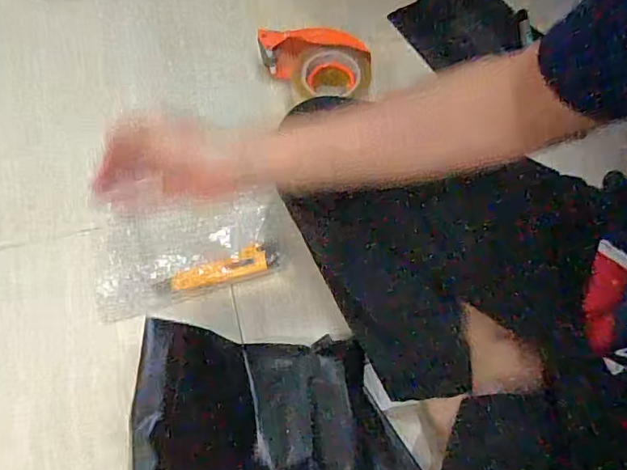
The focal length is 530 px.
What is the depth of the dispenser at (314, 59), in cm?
78.3
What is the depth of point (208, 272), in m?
0.683
